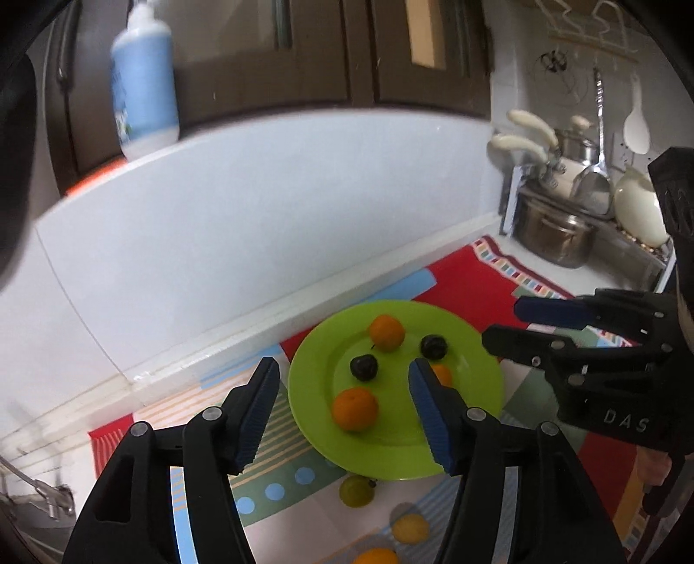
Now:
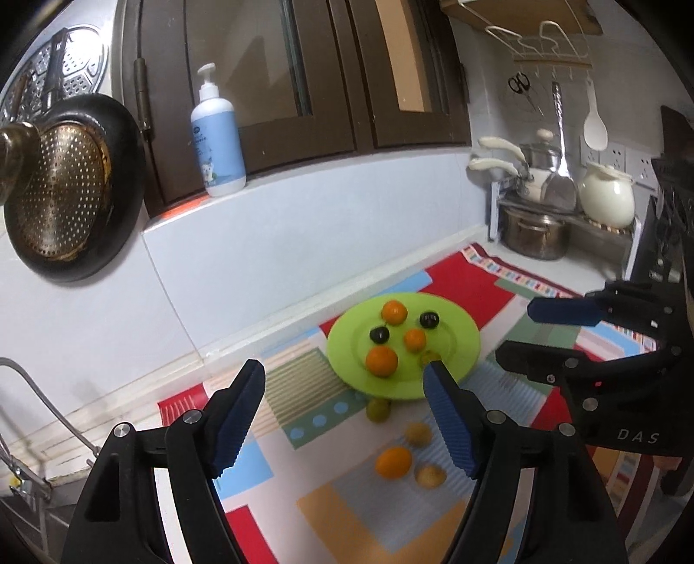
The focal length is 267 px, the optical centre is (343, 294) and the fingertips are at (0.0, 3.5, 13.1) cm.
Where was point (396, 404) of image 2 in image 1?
[382, 485]
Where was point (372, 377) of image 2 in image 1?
[349, 436]
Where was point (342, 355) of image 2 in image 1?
[309, 392]
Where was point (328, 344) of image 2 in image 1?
[291, 373]
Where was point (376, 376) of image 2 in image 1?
[351, 434]
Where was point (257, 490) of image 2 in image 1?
out of view
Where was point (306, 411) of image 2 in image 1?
[257, 475]
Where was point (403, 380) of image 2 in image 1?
[393, 443]
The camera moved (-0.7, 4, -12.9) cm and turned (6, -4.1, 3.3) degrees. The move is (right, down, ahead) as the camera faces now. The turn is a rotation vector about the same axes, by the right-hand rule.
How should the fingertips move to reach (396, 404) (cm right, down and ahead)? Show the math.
In image 1: (382, 485)
Lens distortion: too large to triangulate
Estimated depth ~ 29.5 cm
Right of the camera ~ 6.3 cm
Down from the camera ~ 13.1 cm
Offset = (right, down, depth) - fingertips = (6.3, 13.1, 29.5) - (0.0, 3.5, 13.1) = (6.3, 9.6, 16.4) cm
Between the fingers? no
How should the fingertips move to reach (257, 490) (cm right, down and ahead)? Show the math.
In image 1: out of view, so can't triangulate
Estimated depth ~ 21.7 cm
Right of the camera ~ -9.2 cm
Down from the camera ~ 20.9 cm
Offset = (right, down, depth) - fingertips = (-9.2, 20.9, 21.7) - (0.0, 3.5, 13.1) = (-9.2, 17.4, 8.6) cm
Between the fingers? no
